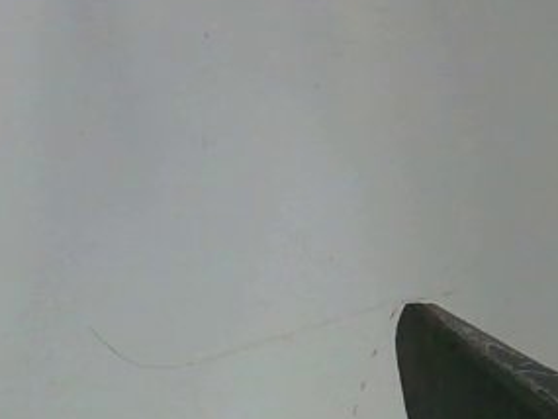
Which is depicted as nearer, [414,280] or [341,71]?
[414,280]

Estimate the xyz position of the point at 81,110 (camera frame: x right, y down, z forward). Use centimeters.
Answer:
(-10.7, -5.3, 44.5)

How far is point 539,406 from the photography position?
0.101m

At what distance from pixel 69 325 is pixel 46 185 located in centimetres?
8.0

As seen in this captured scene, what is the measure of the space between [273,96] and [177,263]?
9.9 cm

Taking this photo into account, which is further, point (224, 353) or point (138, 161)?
point (138, 161)

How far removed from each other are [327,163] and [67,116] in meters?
0.143

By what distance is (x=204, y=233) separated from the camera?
15.84 inches

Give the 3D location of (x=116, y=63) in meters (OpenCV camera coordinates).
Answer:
(-0.090, -0.080, 0.454)

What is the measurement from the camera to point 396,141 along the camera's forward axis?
0.409 meters

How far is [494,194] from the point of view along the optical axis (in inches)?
15.36

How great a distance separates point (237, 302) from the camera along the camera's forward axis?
0.386m

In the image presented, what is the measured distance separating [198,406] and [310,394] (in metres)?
0.049

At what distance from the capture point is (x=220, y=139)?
42.3 cm

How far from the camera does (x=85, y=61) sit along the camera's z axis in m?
0.458

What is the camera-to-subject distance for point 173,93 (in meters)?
0.440

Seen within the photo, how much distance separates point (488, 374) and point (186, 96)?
345 millimetres

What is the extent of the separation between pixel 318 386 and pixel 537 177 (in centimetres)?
13.5

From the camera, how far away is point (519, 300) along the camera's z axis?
1.210 feet

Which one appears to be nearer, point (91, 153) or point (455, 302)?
point (455, 302)

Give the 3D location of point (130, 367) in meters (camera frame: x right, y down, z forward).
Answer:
(-0.069, 0.072, 0.379)
